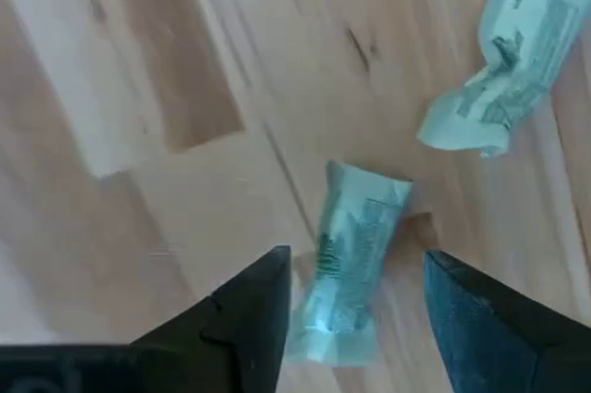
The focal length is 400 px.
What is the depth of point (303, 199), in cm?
11.7
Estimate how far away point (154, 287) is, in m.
0.118
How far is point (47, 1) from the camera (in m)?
0.102
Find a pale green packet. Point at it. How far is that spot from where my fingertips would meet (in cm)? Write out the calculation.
Where the fingertips would meet: at (364, 270), depth ≈ 11.0 cm
Pale green packet: at (331, 338), depth ≈ 12.2 cm
Forward = object depth - fingertip depth = 12.2 - 11.0 = 1.2 cm
Right of the fingertips ≈ -0.9 cm
Down from the fingertips ≈ 2.3 cm
Distance = sqrt(forward^2 + right^2 + down^2) = sqrt(1.2^2 + (-0.9)^2 + 2.3^2) = 2.7 cm
